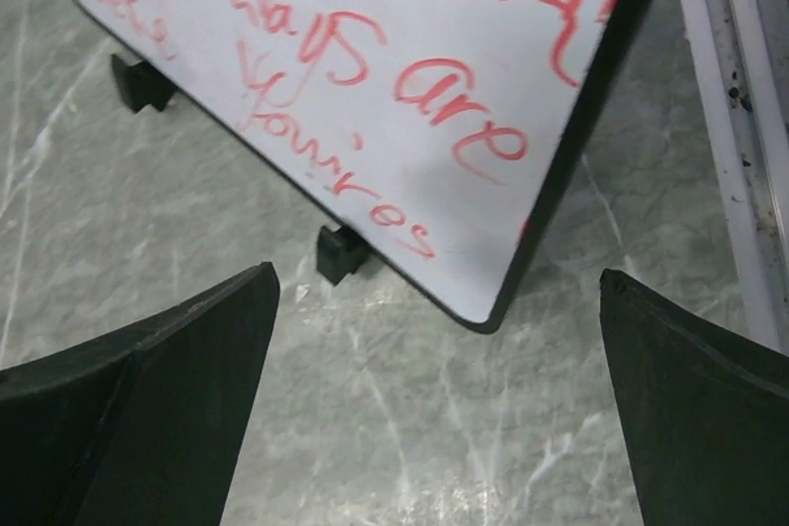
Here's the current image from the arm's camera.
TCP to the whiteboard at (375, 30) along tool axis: 0.054 m.
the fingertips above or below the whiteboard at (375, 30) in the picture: Below.
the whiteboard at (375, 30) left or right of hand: Left.
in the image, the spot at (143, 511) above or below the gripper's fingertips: Below.
